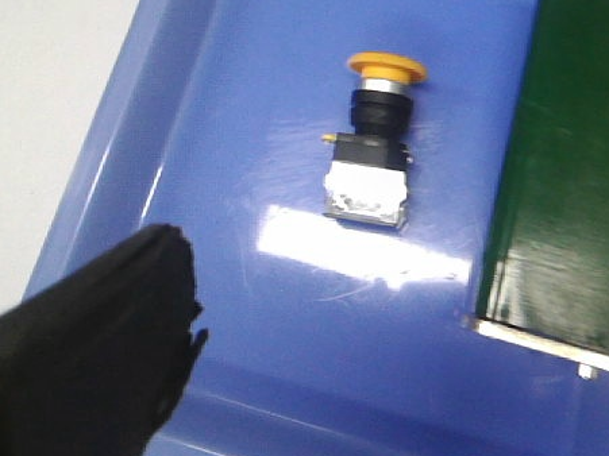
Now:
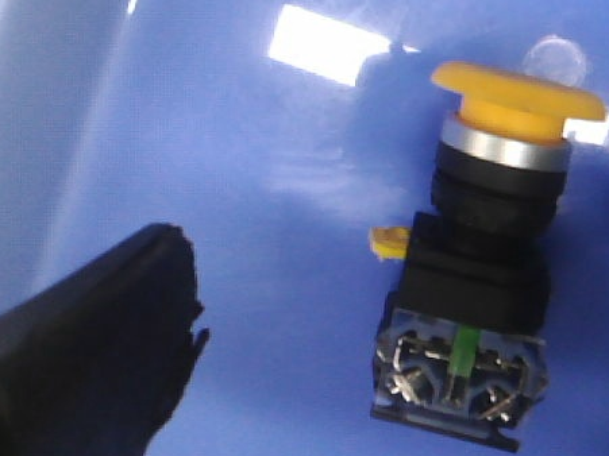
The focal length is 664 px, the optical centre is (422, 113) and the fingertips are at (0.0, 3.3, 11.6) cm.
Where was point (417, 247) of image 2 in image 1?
[342, 136]
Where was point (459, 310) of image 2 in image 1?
[363, 159]
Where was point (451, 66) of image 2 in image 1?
[358, 54]
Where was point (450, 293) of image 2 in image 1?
[358, 152]
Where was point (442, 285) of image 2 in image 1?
[354, 148]
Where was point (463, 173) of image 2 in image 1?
[362, 98]
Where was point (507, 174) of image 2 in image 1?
[382, 95]
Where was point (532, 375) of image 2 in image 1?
[400, 190]
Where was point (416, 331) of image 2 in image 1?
[342, 171]
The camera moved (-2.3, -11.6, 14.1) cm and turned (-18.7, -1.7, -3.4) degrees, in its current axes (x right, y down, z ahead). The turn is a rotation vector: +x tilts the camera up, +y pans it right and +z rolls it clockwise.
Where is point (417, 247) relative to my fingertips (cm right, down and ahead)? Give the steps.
Match in image 1: (342, 136)
Lens distortion: small
Without the rotation = (342, 136) rotated by (18.7, 1.7, 3.4) degrees = (364, -91)
Disparity in y = -91 - 247 = -338 px
Pixels from centre = -91 - 113 = -204 px
Depth = (focal length × move down - pixels from centre × move ahead) / disparity = (664 × (-11.6) - (-204) × 14.1) / (-338) = (-7702.4 - (-2876.4)) / (-338) = -4826 / (-338) = 14.3 cm
Right of the camera = (x - centre x) × depth / focal length = (417 - 422) × 14.3 / 664 = -0.1 cm
Down from the camera = (y - centre y) × depth / focal length = (247 - 113) × 14.3 / 664 = 2.9 cm
From the fingertips = (right, down, depth) - fingertips = (-0.1, 2.9, 14.3) - (0.0, 3.3, 11.6) = (-0.1, -0.4, 2.7) cm
If I closed now, would that point be between the fingertips? no
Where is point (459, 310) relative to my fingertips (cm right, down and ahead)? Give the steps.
Match in image 1: (363, 159)
Lens distortion: small
Without the rotation = (363, 159) rotated by (18.7, 1.7, 3.4) degrees = (385, -65)
Disparity in y = -65 - 310 = -375 px
Pixels from centre = -65 - 113 = -178 px
Depth = (focal length × move down - pixels from centre × move ahead) / disparity = (664 × (-11.6) - (-178) × 14.1) / (-375) = (-7702.4 - (-2509.8)) / (-375) = -5192.6 / (-375) = 13.8 cm
Right of the camera = (x - centre x) × depth / focal length = (459 - 422) × 13.8 / 664 = 0.8 cm
Down from the camera = (y - centre y) × depth / focal length = (310 - 113) × 13.8 / 664 = 4.1 cm
From the fingertips = (right, down, depth) - fingertips = (0.8, 4.1, 13.8) - (0.0, 3.3, 11.6) = (0.8, 0.8, 2.2) cm
If I closed now, would that point be between the fingertips? no
